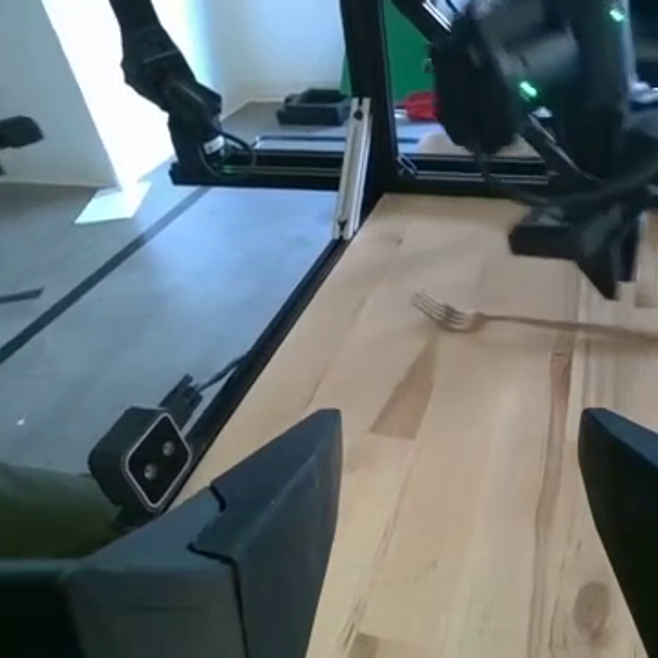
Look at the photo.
- the shiny metal fork at (549, 324) lateral offset from jaws (inches): right: 3.8
- fingertip plane to the shiny metal fork at (549, 324) (inches): 13.7
